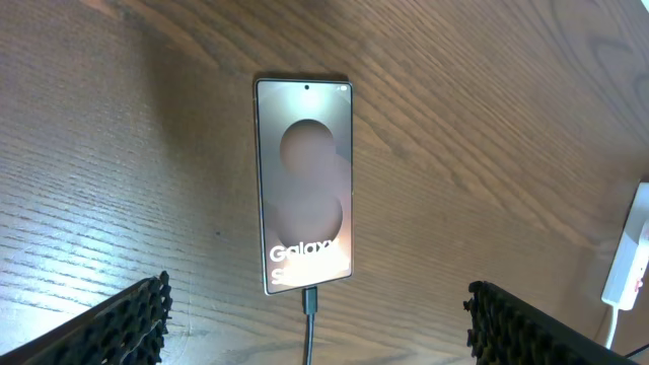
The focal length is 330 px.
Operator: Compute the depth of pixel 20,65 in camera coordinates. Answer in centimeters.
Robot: The camera is 17.7 cm from pixel 20,65.
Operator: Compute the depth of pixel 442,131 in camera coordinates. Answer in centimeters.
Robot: The camera is 32.2 cm from pixel 442,131.
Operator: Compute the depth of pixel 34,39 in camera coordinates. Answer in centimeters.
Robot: The camera is 17.8 cm from pixel 34,39.
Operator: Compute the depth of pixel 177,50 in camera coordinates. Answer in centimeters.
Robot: The camera is 21.0 cm from pixel 177,50.
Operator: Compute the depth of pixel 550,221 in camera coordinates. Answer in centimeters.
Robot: The camera is 43.0 cm from pixel 550,221.
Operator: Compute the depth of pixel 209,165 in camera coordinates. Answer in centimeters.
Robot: The camera is 22.8 cm from pixel 209,165.
